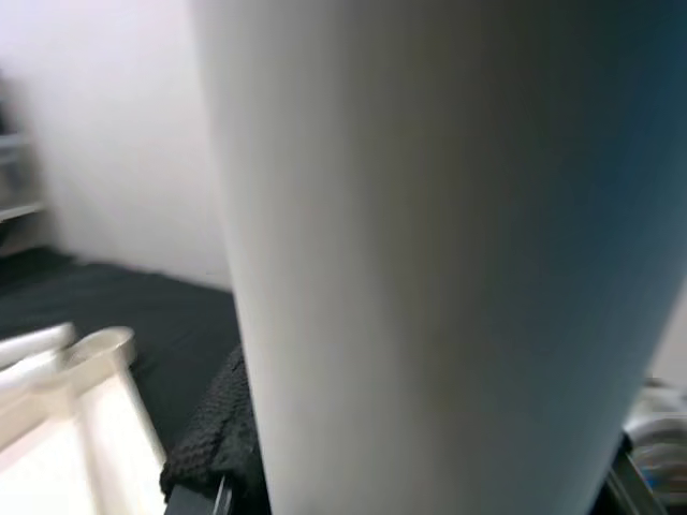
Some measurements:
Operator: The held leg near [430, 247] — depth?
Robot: around 4.5 centimeters
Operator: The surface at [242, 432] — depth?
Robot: around 7.0 centimeters
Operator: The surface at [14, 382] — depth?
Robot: around 45.7 centimeters
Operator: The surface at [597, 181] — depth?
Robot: around 4.1 centimeters
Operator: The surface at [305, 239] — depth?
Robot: around 4.9 centimeters
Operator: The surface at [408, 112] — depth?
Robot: around 4.1 centimeters
